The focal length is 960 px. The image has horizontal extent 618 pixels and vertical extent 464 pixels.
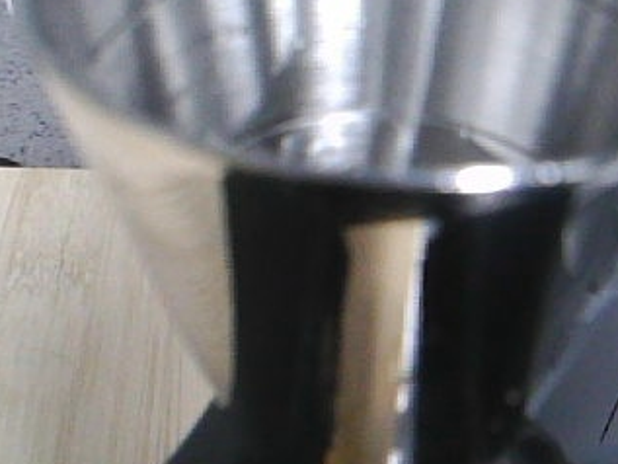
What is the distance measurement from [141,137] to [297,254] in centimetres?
1.3

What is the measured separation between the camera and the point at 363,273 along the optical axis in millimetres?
61

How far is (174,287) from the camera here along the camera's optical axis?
0.077m

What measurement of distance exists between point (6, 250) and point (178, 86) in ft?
0.498

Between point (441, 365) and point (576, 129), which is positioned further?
point (576, 129)

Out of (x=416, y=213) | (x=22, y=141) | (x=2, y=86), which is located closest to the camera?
(x=416, y=213)

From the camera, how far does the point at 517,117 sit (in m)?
0.125

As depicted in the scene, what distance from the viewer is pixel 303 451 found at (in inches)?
3.12

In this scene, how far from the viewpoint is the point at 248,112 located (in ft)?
0.413

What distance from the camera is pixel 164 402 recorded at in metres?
0.219

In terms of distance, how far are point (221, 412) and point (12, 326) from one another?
0.490 feet

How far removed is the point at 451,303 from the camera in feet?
0.206

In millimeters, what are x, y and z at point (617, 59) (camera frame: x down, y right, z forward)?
(-20, 36, 111)

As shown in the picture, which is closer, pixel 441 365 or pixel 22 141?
pixel 441 365

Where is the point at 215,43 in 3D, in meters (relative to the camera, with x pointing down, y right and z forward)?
(-0.023, -0.012, 0.118)

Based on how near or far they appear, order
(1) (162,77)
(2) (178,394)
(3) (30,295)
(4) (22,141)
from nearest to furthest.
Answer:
(1) (162,77), (2) (178,394), (3) (30,295), (4) (22,141)

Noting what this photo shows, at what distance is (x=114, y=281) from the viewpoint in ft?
0.808

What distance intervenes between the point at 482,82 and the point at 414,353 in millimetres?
69

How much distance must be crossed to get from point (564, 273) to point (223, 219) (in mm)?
23

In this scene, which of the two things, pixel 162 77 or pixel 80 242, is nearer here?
pixel 162 77

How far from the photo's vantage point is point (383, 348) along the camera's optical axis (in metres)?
0.067

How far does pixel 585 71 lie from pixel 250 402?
62 millimetres

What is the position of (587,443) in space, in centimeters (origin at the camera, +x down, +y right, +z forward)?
(27.2, 36.0, 124.8)
